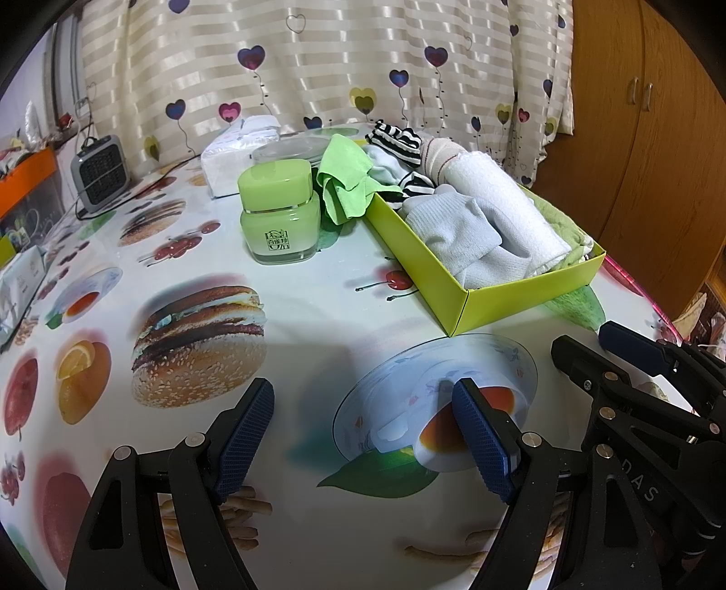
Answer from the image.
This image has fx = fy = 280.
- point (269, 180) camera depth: 15 centimeters.
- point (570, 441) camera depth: 10 centimeters.
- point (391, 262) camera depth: 19 centimeters.
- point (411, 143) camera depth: 21 centimeters.
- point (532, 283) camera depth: 13 centimeters.
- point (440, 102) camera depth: 60 centimeters.
